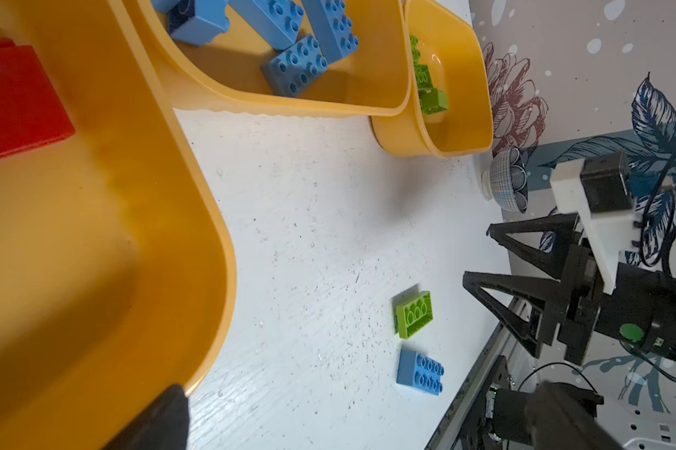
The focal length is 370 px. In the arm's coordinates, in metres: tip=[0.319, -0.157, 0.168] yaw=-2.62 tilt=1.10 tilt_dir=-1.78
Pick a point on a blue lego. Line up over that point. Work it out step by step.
Blue lego: pixel (197, 20)
Spot straight below the gripper: (126, 357)
Offset right in the picture ≈ 0.008 m
Offset up in the picture ≈ 0.166 m
Picture right, in the arm's axes = (cos(yaw), sin(yaw)) = (cos(-2.62), sin(-2.62)) = (-0.867, -0.498)
Picture up, in the arm's axes = (-sin(yaw), cos(yaw)) = (0.498, -0.867)
Move = offset right × picture right + offset up × picture up = 0.008 × (-0.867, -0.498) + 0.166 × (0.498, -0.867) = (0.076, -0.148) m
New position = tip + move = (0.319, -0.157) + (0.076, -0.148) = (0.395, -0.305) m
Distance to move = √(0.076² + (-0.148)²) = 0.166 m
Lined up to begin with (within 0.02 m)? 0.166 ≥ 0.02, so no
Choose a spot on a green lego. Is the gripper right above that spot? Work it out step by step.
Green lego: pixel (413, 313)
Spot straight below the gripper: (126, 357)
Offset right in the picture ≈ 0.293 m
Offset up in the picture ≈ 0.006 m
Picture right, in the arm's axes = (cos(yaw), sin(yaw)) = (cos(-2.62), sin(-2.62)) = (-0.867, -0.498)
Picture up, in the arm's axes = (-sin(yaw), cos(yaw)) = (0.498, -0.867)
Move = offset right × picture right + offset up × picture up = 0.293 × (-0.867, -0.498) + 0.006 × (0.498, -0.867) = (-0.251, -0.151) m
New position = tip + move = (0.319, -0.157) + (-0.251, -0.151) = (0.068, -0.308) m
Distance to move = √((-0.251)² + (-0.151)²) = 0.293 m
Lined up (within 0.02 m)? 0.293 ≥ 0.02, so no
